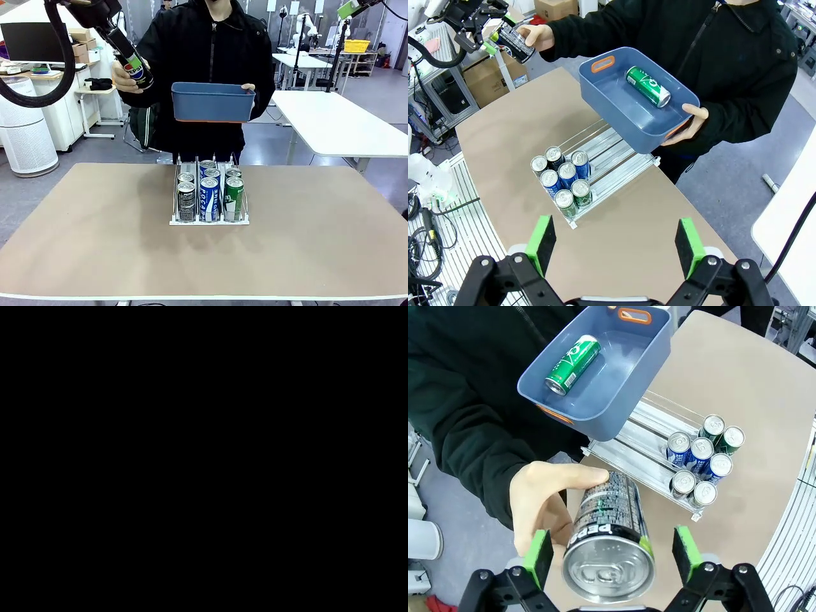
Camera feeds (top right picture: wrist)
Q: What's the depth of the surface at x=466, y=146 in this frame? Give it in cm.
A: 83.2 cm
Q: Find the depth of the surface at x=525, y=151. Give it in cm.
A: 82.8 cm
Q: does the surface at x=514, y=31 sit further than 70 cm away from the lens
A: Nope
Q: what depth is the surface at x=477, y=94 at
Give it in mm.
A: 1807 mm
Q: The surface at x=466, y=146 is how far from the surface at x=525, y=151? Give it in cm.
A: 28.6 cm
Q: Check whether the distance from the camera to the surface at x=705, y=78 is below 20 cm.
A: Nope
